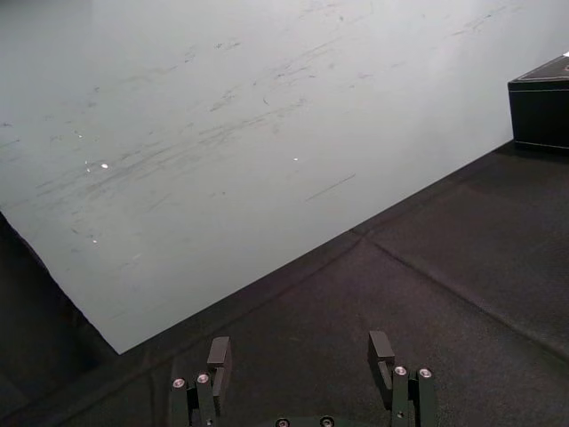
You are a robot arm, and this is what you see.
Could you estimate how far pixel column 241, row 213 is from the camera? In centimeters, please. A rough figure will do.
approx. 68 centimetres
Does the camera see pixel column 367, row 297 from a shorter distance than pixel column 154, row 196? Reply YES or NO.
YES
Looking at this photo, what's the depth of pixel column 52, row 89? In centimeters, please. A rough figure will do.
approx. 60 centimetres
Which is the more faraway one, pixel column 220, row 113 or pixel column 376, row 355?
pixel column 220, row 113
